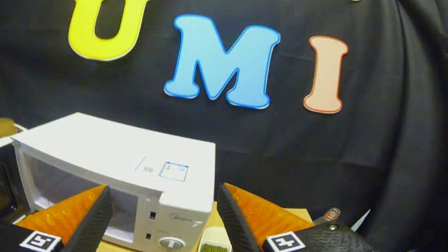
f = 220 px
[INFO] depth of the microwave at x=138, y=169: 34.4cm
[INFO] depth to the point at x=46, y=49: 53.4cm
[INFO] measured depth of the point at x=167, y=217: 29.6cm
[INFO] Distance (the point at x=58, y=155, the microwave at x=138, y=169): 15.0cm
[INFO] viewer distance to the point at x=350, y=73: 68.0cm
[INFO] lens-to-point at x=42, y=238 distance: 5.4cm
[INFO] range to the point at x=309, y=205: 77.3cm
